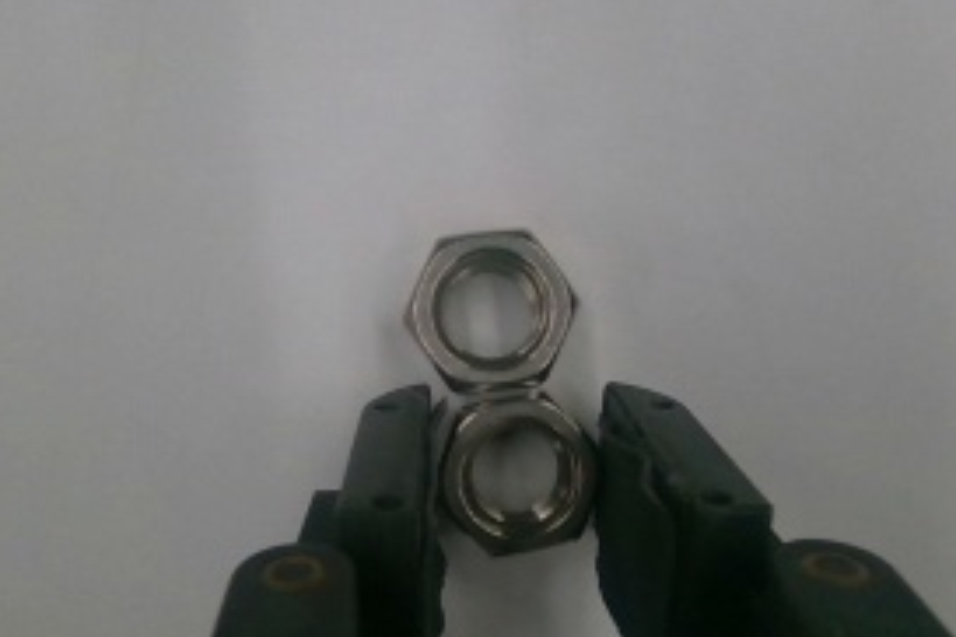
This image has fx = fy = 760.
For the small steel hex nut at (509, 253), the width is 0.02 m.
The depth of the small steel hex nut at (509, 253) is 0.09 m.
